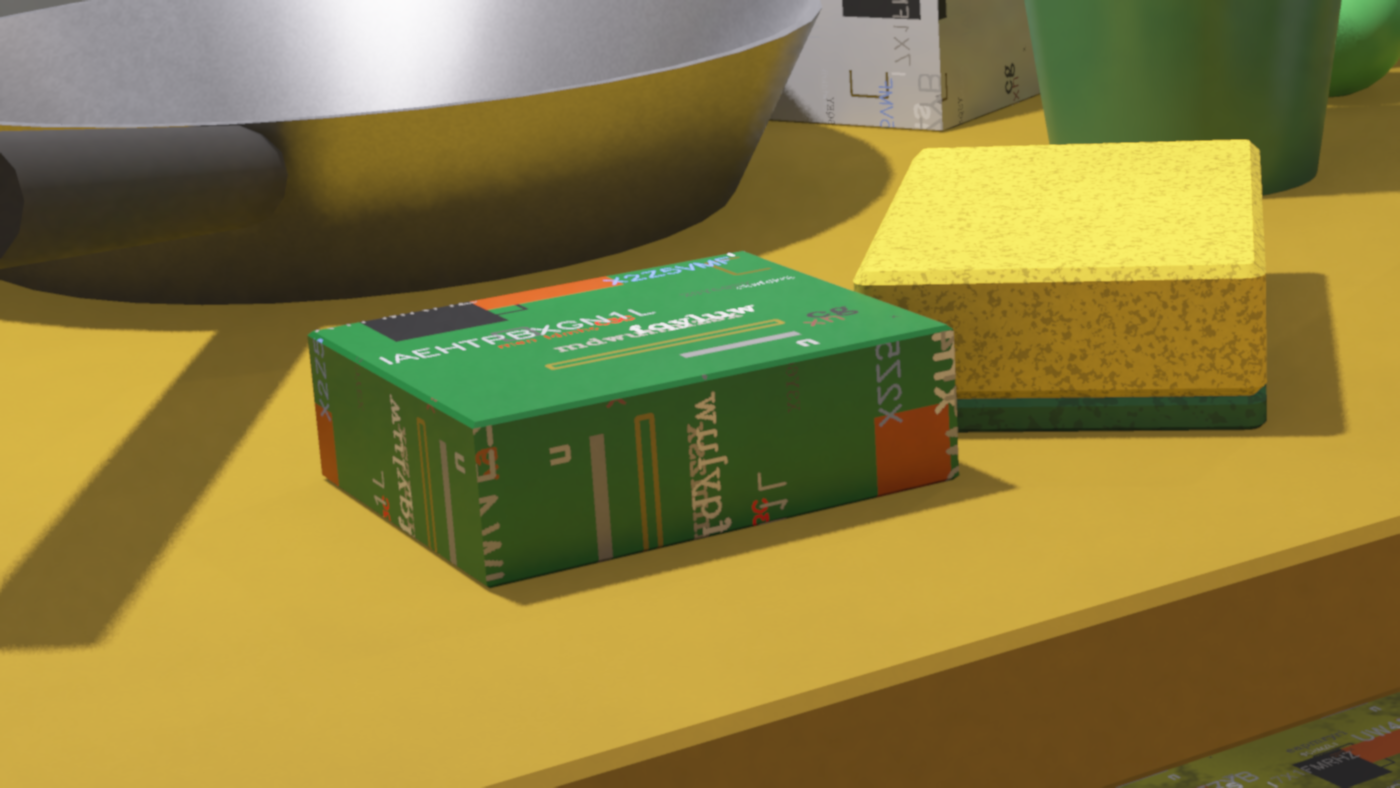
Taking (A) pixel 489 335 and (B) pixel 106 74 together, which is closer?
(A) pixel 489 335

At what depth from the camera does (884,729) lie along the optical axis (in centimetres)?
40.5

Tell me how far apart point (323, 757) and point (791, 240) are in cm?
29.7

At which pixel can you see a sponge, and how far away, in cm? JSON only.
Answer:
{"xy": [1087, 282], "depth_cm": 49.8}

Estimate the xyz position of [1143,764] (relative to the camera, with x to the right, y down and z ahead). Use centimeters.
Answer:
(6.7, 5.6, 43.3)

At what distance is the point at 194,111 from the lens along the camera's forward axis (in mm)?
803

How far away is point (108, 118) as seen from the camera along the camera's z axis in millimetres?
787

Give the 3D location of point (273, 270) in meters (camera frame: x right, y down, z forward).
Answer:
(-0.093, -0.027, 0.629)

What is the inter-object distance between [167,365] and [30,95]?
0.681ft

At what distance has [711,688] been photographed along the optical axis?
1.320ft

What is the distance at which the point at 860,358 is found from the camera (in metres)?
0.470

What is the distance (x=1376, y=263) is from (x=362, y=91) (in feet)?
1.062

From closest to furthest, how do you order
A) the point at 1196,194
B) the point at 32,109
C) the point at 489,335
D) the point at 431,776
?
the point at 431,776 → the point at 489,335 → the point at 1196,194 → the point at 32,109

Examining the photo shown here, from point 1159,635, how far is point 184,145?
0.702 ft

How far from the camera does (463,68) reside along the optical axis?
81.7cm

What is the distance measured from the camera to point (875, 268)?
0.508m

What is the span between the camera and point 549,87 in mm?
806

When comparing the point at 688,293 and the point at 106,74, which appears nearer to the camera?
the point at 688,293
